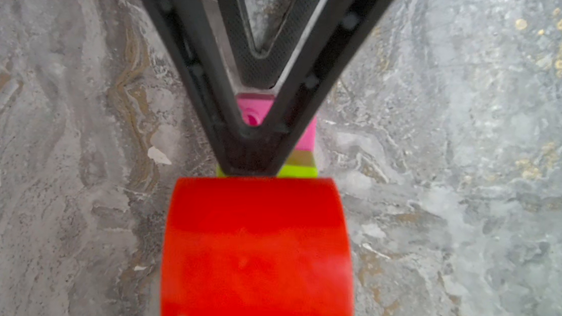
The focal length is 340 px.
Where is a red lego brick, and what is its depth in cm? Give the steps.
Location: (257, 272)
Endpoints: (161, 304), (352, 304)
Size in pixels = 352 - 161 = 191 px
True size ~ 3.4 cm
Depth = focal length * true size / size in pixels = 340 * 3.4 / 191 = 6.1 cm
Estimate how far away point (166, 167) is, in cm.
17.4
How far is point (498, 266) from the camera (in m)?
0.162
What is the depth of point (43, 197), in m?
0.187
